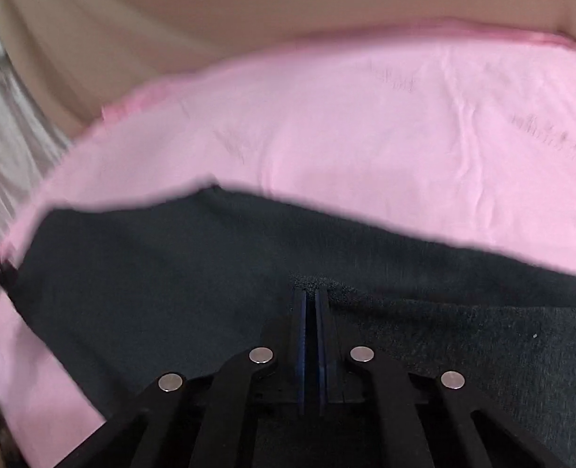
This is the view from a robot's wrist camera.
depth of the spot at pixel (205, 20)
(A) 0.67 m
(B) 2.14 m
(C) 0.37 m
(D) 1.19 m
C
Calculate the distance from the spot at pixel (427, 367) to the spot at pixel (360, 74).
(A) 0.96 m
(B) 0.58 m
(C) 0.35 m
C
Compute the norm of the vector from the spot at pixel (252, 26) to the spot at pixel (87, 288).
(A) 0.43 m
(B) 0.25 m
A
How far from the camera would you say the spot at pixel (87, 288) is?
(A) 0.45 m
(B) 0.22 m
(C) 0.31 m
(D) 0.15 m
B
